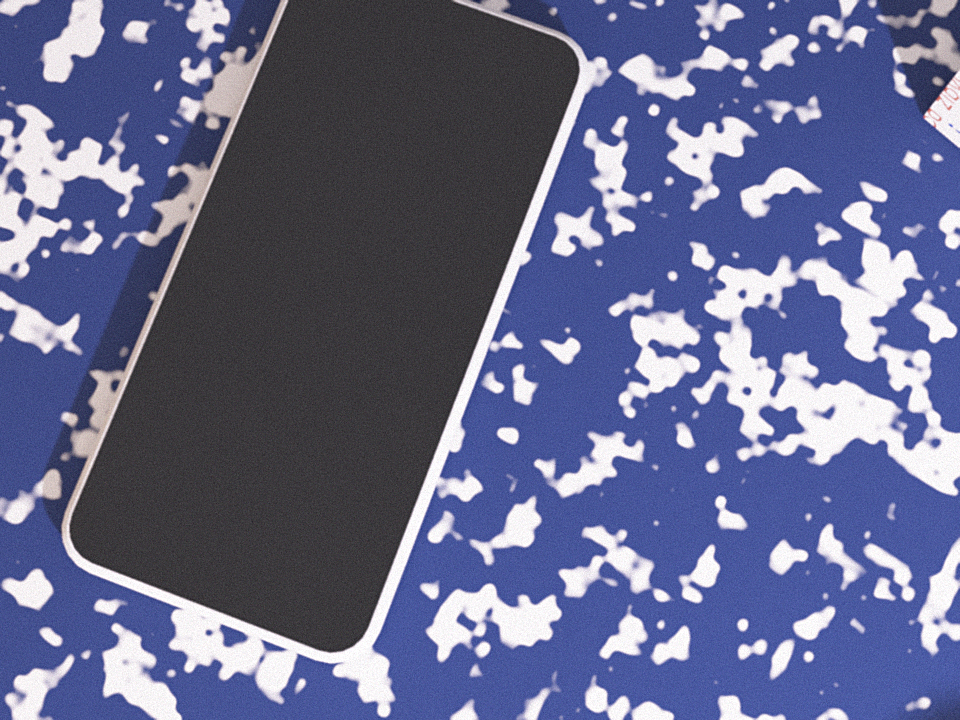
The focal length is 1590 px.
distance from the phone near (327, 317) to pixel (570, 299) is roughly six centimetres
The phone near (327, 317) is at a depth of thirty-six centimetres.
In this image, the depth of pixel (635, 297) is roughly thirty-seven centimetres.
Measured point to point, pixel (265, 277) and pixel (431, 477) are six centimetres apart.
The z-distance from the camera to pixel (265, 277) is thirty-seven centimetres.
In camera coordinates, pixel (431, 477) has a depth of thirty-six centimetres.
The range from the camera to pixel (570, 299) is thirty-seven centimetres.
